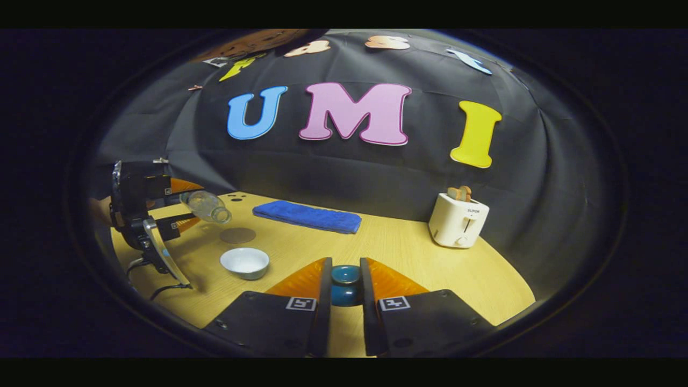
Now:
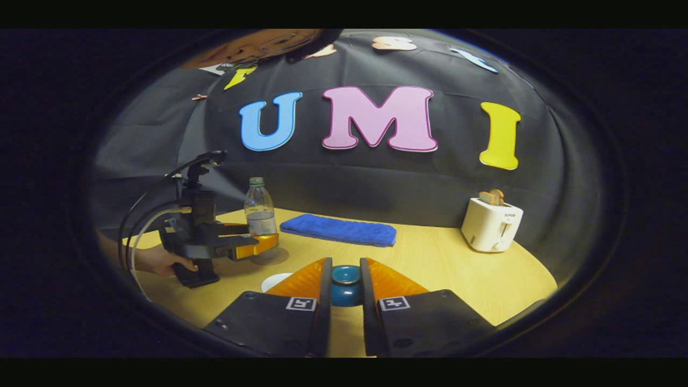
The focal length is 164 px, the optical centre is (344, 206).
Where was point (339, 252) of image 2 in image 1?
[305, 236]
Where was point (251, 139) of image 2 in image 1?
[236, 128]
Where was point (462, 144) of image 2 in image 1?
[434, 140]
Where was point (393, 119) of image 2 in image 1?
[367, 114]
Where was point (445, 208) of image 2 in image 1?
[411, 201]
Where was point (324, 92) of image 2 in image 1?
[308, 87]
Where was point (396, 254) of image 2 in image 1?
[357, 242]
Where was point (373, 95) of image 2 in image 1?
[352, 91]
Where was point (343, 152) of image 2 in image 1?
[317, 143]
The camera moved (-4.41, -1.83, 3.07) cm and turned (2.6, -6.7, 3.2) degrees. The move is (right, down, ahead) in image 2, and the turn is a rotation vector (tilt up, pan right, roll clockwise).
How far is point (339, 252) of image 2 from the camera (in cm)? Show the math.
Same point in image 1: (305, 236)
Lens distortion: too large to triangulate
Estimated depth ≈ 38.3 cm
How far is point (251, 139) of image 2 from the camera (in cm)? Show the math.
Same point in image 1: (236, 128)
Lens distortion: too large to triangulate
Estimated depth ≈ 57.6 cm
